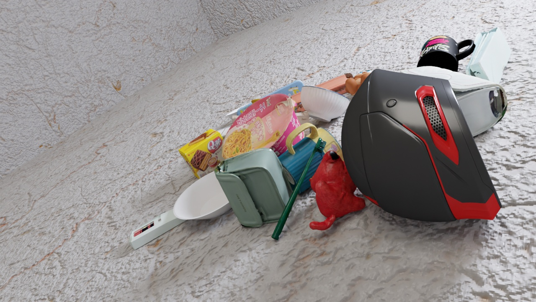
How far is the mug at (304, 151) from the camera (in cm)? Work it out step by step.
Opposite edges: (287, 178), (331, 134)
True size ≈ 11.4 cm
Size in the image = √((331 − 287)² + (178 − 134)²) = 62 px
Focal length ≈ 380 px
Distance = focal length × true size / size in the image = 380 × 11.4 / 62 = 69.9 cm
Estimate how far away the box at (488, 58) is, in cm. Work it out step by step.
Opposite edges: (498, 27), (483, 78)
True size ≈ 10.5 cm
Size in the image = √((498 − 483)² + (78 − 27)²) = 53 px
Distance = focal length × true size / size in the image = 380 × 10.5 / 53 = 75.3 cm
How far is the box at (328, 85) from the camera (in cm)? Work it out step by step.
Opposite edges: (294, 100), (347, 78)
True size ≈ 15.9 cm
Size in the image = √((347 − 294)² + (100 − 78)²) = 57 px
Distance = focal length × true size / size in the image = 380 × 15.9 / 57 = 106.0 cm
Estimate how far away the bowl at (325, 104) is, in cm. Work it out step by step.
Opposite edges: (300, 92), (347, 108)
True size ≈ 11.7 cm
Size in the image = √((347 − 300)² + (108 − 92)²) = 50 px
Distance = focal length × true size / size in the image = 380 × 11.7 / 50 = 88.9 cm
